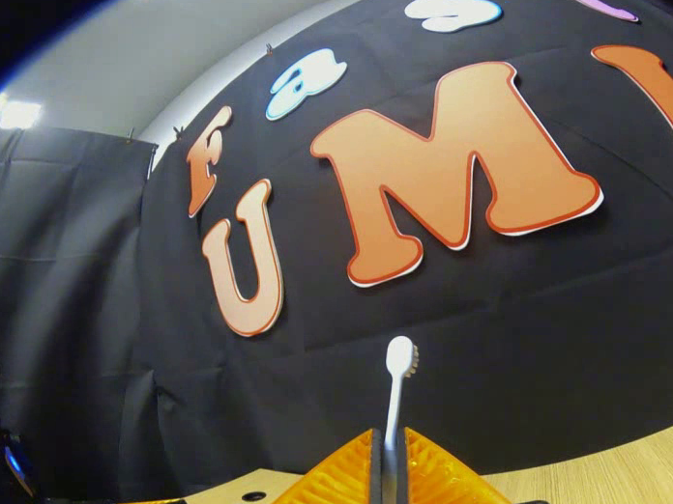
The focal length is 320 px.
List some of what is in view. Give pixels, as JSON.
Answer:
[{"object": "toothbrush", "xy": [397, 385]}, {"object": "desktop", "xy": [661, 501]}]

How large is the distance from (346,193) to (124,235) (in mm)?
848

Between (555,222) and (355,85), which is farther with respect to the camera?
(355,85)

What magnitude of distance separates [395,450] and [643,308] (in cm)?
33.9

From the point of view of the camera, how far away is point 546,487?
0.701 ft

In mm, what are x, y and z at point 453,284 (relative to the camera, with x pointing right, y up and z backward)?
(143, -43, -363)

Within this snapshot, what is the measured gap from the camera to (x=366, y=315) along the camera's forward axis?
43.6cm

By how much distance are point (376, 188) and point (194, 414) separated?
703mm

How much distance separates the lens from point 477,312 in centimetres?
34.2

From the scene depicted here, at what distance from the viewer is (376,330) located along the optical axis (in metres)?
0.424

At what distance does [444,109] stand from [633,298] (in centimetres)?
36.6

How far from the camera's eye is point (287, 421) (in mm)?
528

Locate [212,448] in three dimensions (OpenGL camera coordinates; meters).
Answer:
(-0.329, -0.511, -0.565)

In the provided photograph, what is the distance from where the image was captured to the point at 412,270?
39.6 centimetres

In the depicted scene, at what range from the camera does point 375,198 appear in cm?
43.0

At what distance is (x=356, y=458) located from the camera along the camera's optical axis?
0.098 m

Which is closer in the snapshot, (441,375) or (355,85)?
(441,375)

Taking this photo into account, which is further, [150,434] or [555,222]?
[150,434]
